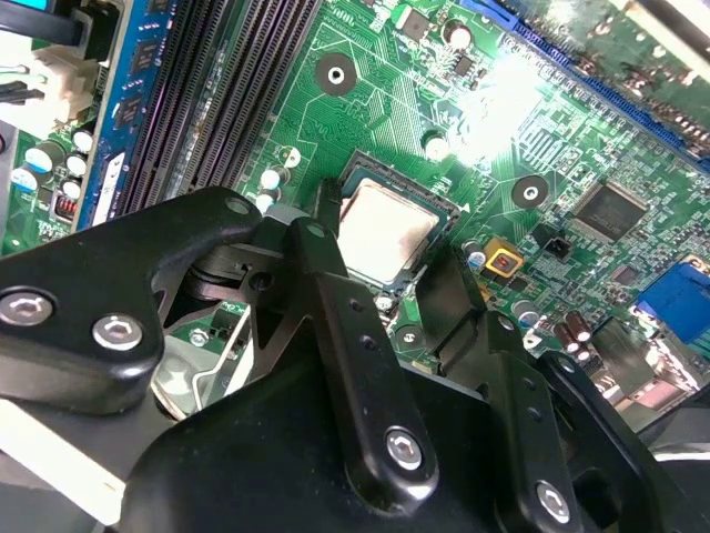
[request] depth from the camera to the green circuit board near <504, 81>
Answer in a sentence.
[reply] It's 5 in away.
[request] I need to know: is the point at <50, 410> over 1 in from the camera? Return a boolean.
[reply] true
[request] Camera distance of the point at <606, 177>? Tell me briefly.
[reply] About 6 in from the camera.
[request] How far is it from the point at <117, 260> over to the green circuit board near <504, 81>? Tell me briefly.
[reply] Roughly 5 in in a straight line.
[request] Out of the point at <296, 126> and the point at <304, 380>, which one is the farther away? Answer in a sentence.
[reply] I'd go with the point at <296, 126>.
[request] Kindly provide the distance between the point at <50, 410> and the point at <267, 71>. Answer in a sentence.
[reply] The distance is about 4 in.
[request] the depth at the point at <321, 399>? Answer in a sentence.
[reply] The camera is 3 in from the point at <321, 399>.
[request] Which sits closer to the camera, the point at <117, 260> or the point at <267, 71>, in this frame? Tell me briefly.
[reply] The point at <117, 260>.
